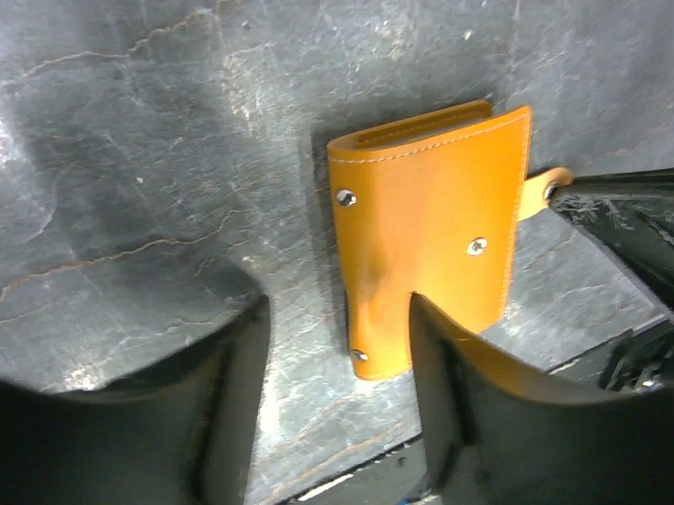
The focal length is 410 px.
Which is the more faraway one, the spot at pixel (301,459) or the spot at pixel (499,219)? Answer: spot at pixel (301,459)
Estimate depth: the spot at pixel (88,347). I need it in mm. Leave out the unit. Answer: 126
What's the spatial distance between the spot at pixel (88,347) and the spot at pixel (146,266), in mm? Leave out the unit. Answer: 32
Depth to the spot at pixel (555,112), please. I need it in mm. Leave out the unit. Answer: 182
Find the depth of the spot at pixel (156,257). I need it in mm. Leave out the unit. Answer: 124
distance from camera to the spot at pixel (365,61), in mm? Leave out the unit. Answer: 128
